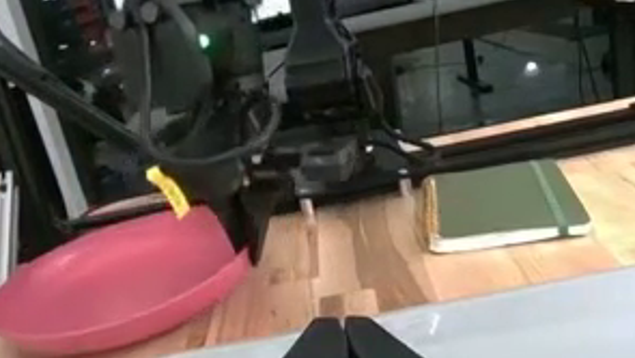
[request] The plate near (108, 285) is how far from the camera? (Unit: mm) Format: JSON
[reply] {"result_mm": 648}
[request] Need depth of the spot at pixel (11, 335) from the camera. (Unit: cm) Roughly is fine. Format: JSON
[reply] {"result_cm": 53}
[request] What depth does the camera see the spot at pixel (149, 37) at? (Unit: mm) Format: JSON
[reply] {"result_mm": 440}
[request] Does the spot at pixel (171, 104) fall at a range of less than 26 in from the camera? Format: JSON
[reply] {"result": true}
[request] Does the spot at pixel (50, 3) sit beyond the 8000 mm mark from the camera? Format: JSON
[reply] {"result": false}
